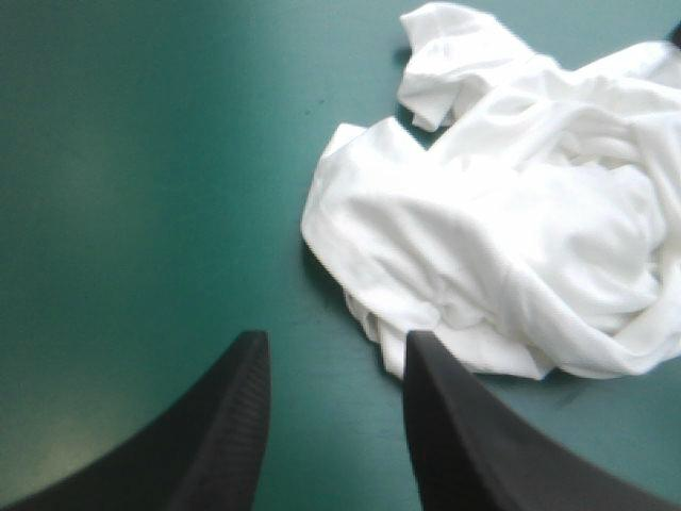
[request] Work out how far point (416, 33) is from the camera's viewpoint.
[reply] 350 mm
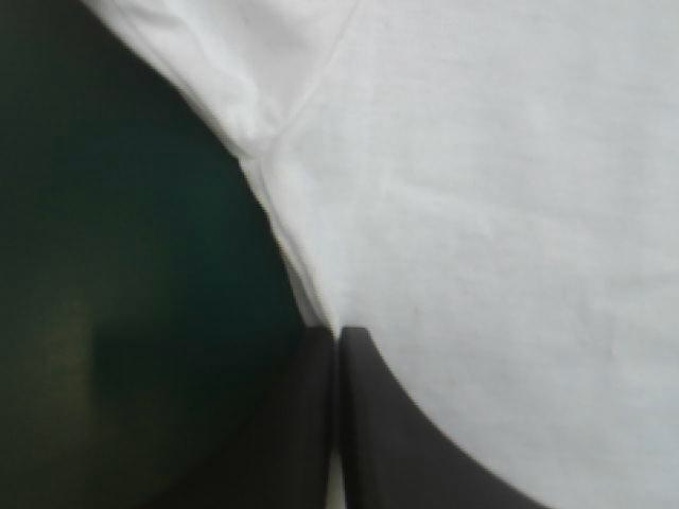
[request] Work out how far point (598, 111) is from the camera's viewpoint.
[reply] 126 mm
